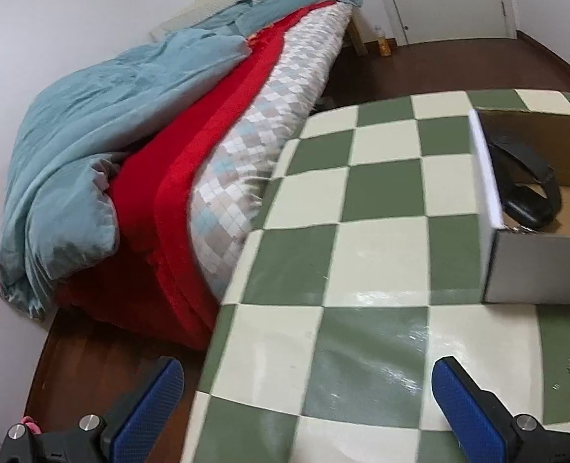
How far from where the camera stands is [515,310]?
14.4 centimetres

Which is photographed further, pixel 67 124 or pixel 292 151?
pixel 67 124

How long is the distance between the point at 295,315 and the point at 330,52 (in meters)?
0.840

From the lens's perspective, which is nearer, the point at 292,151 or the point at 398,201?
the point at 398,201

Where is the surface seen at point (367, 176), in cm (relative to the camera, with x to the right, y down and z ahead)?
(7.9, -5.5, 28.5)

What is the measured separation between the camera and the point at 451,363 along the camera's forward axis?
0.091m

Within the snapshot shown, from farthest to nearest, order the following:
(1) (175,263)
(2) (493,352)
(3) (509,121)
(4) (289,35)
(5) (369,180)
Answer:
(4) (289,35) → (1) (175,263) → (5) (369,180) → (3) (509,121) → (2) (493,352)

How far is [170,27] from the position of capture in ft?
6.355

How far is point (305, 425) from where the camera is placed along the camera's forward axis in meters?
0.158

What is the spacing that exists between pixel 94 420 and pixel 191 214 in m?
0.306

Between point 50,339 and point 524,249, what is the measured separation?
6.277 ft

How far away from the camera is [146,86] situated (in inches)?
24.25

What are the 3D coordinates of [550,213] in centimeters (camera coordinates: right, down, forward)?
(18.6, -2.1, 15.3)

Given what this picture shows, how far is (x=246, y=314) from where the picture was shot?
0.237 meters

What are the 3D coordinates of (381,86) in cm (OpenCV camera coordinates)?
(49.0, -78.3, 141.0)

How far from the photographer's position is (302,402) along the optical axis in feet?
0.556

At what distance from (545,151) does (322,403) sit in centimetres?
25.3

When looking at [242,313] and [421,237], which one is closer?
[421,237]

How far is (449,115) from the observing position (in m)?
0.300

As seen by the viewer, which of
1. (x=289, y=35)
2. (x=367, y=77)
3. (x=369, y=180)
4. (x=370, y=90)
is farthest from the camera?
(x=367, y=77)

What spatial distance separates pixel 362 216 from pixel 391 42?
7.126ft

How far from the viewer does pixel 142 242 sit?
0.384 metres

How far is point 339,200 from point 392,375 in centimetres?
16.7
